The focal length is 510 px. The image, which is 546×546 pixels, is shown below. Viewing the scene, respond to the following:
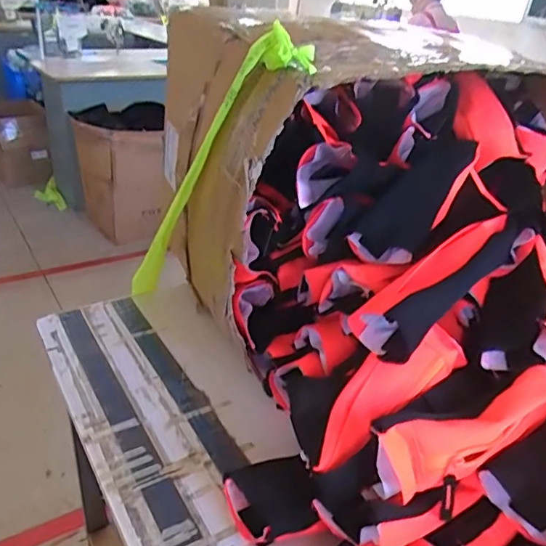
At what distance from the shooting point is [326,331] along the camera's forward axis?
2.199 feet

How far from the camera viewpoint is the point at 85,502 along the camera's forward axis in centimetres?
109.3

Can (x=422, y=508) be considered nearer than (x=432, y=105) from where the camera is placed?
Yes

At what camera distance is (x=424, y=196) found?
0.685 meters

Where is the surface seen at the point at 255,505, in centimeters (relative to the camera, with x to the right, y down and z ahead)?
(-1.9, 25.4, 54.0)

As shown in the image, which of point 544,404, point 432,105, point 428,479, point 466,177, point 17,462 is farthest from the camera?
point 17,462

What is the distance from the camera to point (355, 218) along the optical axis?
68.2cm

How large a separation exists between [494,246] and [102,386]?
542mm

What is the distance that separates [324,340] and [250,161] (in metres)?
0.253

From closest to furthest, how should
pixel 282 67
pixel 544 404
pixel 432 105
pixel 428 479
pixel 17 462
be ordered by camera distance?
pixel 428 479
pixel 544 404
pixel 282 67
pixel 432 105
pixel 17 462

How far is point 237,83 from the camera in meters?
0.620

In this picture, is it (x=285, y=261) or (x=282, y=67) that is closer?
(x=282, y=67)

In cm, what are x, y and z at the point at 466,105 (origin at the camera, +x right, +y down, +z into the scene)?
(30.0, -25.9, 82.5)

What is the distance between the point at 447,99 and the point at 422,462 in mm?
580

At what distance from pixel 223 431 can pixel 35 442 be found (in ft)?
3.496

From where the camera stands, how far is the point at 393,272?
64.2 cm

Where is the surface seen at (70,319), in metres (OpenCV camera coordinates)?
(-0.342, 0.078, 0.833)

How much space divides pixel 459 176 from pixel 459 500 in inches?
16.37

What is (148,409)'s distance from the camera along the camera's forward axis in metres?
0.685

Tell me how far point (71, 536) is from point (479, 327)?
1158mm

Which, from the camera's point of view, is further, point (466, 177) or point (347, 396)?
point (466, 177)

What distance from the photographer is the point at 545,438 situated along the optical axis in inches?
20.66

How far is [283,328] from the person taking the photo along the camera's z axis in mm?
755
